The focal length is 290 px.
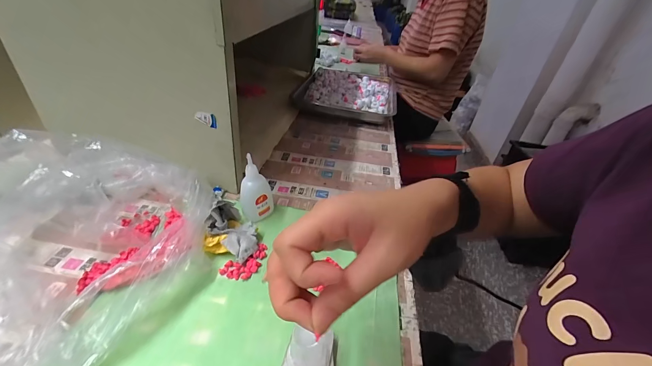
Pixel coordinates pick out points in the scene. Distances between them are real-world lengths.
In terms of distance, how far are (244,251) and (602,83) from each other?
1437 millimetres

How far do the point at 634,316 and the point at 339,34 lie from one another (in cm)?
117.3

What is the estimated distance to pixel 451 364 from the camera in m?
0.377

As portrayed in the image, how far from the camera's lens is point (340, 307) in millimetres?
174

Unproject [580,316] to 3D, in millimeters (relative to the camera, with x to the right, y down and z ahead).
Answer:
(146, 77, 170)

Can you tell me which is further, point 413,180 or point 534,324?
point 413,180

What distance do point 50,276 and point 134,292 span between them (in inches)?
5.04

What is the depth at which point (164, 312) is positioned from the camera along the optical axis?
11.48 inches

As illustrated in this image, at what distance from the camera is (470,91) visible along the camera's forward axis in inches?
66.10

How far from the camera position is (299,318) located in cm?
17.2

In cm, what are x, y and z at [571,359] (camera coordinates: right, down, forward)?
(13.2, 9.5, 15.9)

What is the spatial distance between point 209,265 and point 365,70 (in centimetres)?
85.0

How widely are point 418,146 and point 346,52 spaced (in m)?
0.439

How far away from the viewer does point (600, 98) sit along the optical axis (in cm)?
111.8

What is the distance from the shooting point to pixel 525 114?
149.6 cm

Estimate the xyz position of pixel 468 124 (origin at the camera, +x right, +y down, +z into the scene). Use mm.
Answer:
(796, -330, 1649)

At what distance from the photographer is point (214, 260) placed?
34.8 centimetres

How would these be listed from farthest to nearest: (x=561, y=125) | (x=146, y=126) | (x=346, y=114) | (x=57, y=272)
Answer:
(x=561, y=125) > (x=346, y=114) > (x=146, y=126) > (x=57, y=272)

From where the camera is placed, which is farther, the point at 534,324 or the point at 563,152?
the point at 563,152

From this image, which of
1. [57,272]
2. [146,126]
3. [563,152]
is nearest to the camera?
[563,152]

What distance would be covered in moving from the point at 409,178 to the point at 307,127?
1.686 ft

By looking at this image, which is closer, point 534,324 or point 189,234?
point 534,324

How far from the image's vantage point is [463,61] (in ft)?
2.667
